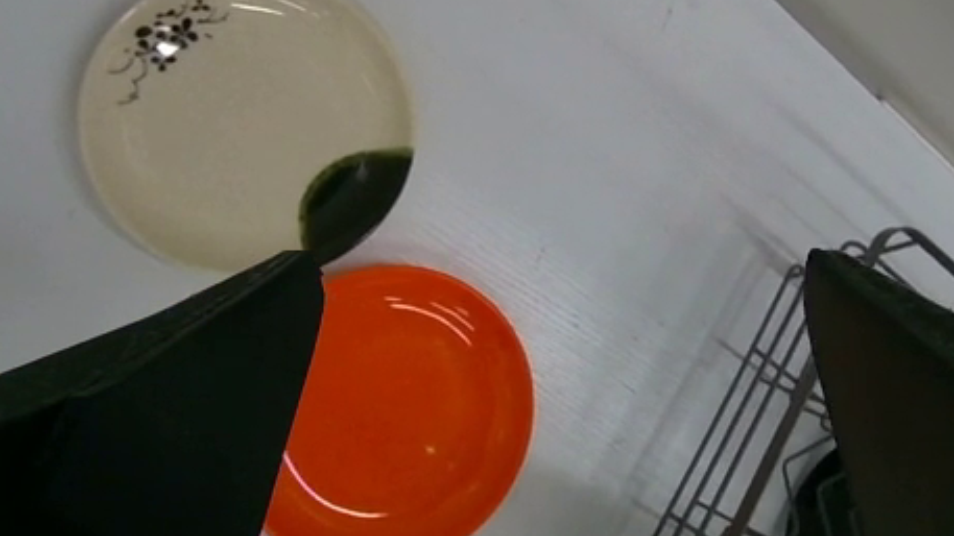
1. To get the cream plate near <245, 105> out of the picture by the longest sideways route, do I slide it right or left?
right
2. Where should a robot be, left or right of the cream plate near <245, 105>, to pull it away from the side edge of the picture it's nearest?
right
